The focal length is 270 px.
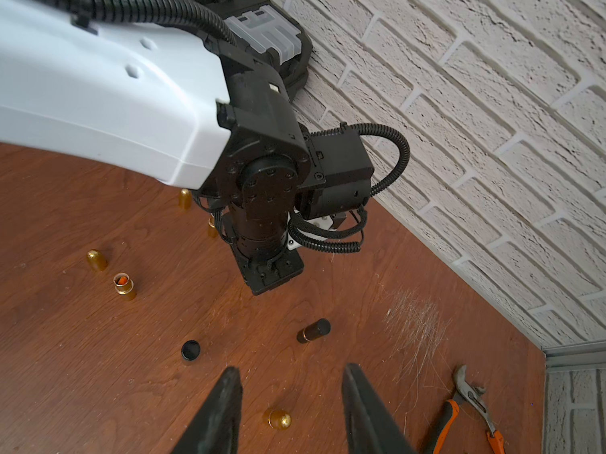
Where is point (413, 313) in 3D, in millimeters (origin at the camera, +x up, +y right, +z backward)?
(-155, 211, -523)

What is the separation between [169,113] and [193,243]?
0.34m

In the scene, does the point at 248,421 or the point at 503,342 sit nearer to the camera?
the point at 248,421

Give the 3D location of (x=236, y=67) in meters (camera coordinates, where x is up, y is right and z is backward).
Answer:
(0.093, -0.042, -0.168)

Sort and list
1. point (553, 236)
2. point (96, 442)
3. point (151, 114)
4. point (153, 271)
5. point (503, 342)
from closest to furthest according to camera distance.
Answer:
1. point (151, 114)
2. point (96, 442)
3. point (153, 271)
4. point (553, 236)
5. point (503, 342)

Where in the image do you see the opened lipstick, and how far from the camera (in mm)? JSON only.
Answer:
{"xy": [124, 283], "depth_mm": 323}

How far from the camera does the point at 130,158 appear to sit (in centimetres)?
11.9

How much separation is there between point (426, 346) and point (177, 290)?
44.0 centimetres

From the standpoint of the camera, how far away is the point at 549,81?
0.40 meters

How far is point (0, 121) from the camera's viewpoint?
93 mm

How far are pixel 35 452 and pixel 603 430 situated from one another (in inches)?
32.77

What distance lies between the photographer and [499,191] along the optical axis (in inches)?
20.11

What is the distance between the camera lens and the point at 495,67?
0.42 meters

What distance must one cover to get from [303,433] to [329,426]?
0.04m

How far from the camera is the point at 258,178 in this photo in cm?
16.2

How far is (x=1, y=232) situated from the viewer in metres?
0.34

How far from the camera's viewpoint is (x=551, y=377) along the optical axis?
0.61 m

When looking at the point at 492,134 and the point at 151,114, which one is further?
the point at 492,134

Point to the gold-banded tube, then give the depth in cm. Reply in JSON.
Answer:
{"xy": [312, 330], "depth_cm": 37.1}

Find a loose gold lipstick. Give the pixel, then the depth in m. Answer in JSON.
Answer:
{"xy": [279, 418], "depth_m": 0.316}
